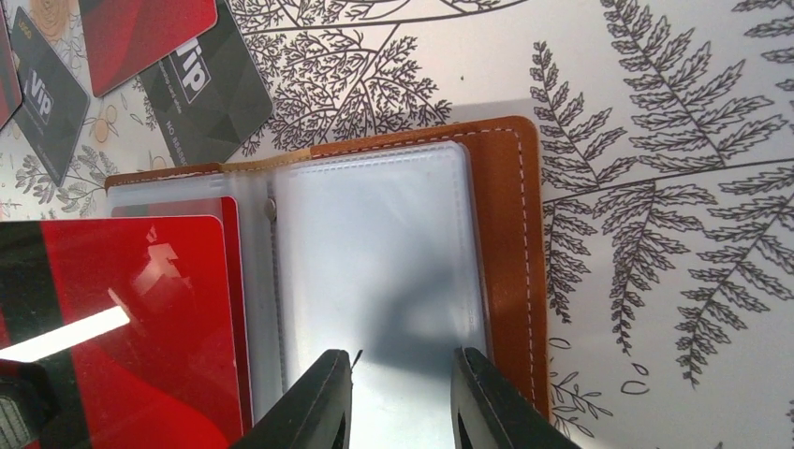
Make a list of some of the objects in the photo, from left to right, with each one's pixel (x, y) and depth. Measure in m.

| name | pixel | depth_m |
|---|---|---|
| dark gray VIP card | [52, 111] | 0.198 |
| red card | [123, 38] | 0.164 |
| red card | [128, 322] | 0.107 |
| dark gray VIP card | [209, 95] | 0.141 |
| red card | [225, 209] | 0.121 |
| brown leather card holder | [503, 152] | 0.089 |

